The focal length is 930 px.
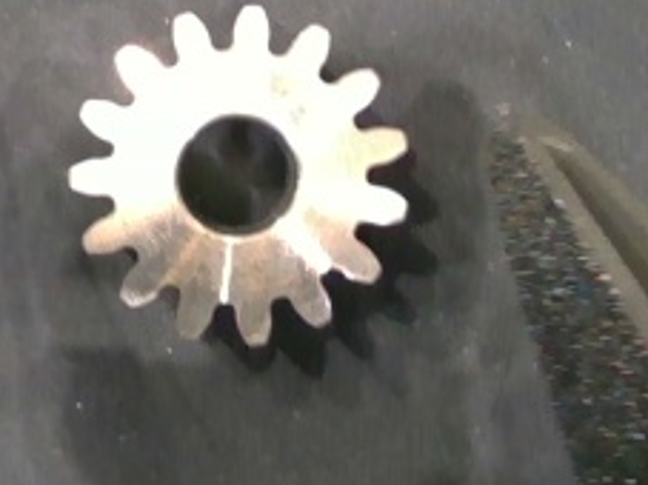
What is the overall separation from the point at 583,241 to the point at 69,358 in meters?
0.08

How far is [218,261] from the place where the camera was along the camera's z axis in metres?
0.12

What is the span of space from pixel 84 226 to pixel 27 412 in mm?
30

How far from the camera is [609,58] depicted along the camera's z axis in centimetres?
14.6

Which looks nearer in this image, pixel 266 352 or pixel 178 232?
pixel 178 232

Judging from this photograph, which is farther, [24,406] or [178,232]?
[24,406]

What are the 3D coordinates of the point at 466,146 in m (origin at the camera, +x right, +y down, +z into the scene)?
(0.020, -0.015, 0.144)

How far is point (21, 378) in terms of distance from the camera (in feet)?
0.46

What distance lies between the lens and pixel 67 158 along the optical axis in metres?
0.14

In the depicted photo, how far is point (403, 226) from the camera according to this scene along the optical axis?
0.14 meters

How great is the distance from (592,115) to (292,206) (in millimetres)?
54

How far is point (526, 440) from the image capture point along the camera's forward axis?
0.490ft

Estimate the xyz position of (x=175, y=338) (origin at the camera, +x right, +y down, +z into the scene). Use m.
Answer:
(-0.023, 0.015, 0.141)

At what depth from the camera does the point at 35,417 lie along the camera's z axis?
0.459 ft

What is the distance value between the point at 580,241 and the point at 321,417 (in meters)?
0.06

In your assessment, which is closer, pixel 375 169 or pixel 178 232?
pixel 178 232

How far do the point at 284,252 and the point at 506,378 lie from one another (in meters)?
0.05

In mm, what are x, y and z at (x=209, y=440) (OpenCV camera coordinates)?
(-18, 30, 144)

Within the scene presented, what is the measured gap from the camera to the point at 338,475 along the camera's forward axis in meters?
0.15

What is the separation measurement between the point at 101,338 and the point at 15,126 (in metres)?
0.04

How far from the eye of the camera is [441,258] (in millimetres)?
145
